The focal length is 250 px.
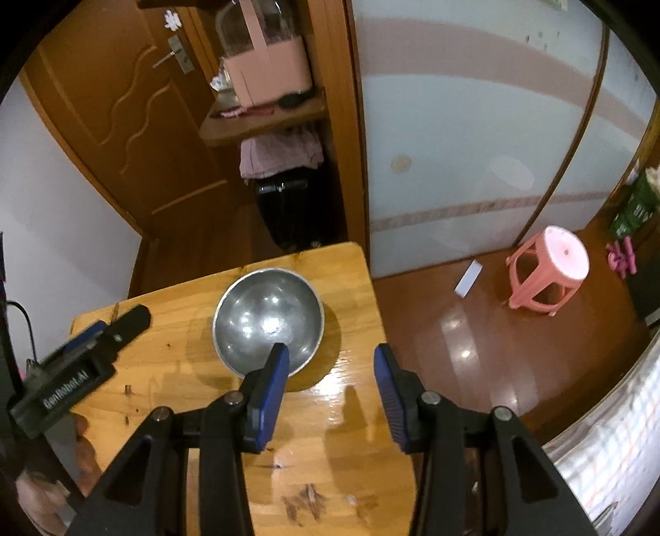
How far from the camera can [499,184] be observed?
60.9 cm

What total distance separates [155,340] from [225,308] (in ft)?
0.546

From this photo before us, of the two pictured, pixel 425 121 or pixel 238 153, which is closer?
pixel 425 121

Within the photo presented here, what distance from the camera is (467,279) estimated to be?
0.966m

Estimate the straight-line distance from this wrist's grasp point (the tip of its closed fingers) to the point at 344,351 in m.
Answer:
0.134

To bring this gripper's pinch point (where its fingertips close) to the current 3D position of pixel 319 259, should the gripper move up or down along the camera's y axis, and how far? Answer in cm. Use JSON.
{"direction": "up", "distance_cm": 6.7}

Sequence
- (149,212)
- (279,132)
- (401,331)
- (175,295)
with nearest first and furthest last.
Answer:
1. (175,295)
2. (279,132)
3. (401,331)
4. (149,212)

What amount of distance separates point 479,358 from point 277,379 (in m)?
0.974

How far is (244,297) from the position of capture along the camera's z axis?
246mm

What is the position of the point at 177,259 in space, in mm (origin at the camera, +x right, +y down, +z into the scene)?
(-866, -136, 1238)

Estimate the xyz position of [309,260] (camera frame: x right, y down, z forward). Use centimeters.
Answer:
(-2.7, -2.9, 31.3)

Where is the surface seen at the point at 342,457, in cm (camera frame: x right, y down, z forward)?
(1.2, 17.4, 20.9)

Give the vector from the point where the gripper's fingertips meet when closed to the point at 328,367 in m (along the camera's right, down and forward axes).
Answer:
(-0.003, 0.051, 0.124)

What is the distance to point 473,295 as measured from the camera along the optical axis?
3.079 ft

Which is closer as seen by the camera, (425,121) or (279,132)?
(425,121)

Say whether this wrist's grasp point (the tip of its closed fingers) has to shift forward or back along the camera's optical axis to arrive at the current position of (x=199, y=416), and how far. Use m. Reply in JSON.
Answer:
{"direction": "back", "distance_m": 0.059}

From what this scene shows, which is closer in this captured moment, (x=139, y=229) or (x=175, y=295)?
(x=175, y=295)

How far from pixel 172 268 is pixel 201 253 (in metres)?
0.208

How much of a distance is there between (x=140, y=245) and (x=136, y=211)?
0.234 m

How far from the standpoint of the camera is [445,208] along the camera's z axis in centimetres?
68.9

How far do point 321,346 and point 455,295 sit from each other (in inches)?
33.99

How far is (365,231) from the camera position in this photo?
0.706m

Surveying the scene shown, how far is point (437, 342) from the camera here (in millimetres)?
887

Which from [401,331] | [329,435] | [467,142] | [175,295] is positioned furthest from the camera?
[401,331]

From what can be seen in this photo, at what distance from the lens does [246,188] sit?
122.6cm

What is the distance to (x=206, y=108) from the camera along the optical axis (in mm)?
774

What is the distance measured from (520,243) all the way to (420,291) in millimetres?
603
